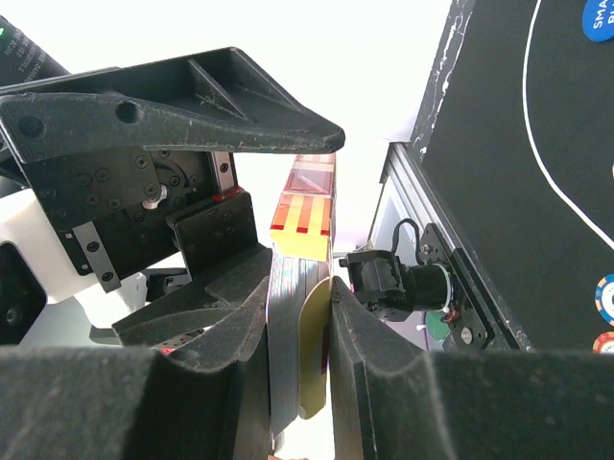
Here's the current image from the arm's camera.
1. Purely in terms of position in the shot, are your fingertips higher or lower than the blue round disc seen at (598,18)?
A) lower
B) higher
A) lower
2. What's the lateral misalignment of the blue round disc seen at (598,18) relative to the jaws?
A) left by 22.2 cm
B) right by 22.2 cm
B) right by 22.2 cm
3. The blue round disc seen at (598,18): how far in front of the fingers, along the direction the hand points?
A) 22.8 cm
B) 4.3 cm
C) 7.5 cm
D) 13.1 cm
A) 22.8 cm
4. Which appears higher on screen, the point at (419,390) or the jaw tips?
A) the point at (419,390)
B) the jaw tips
B) the jaw tips
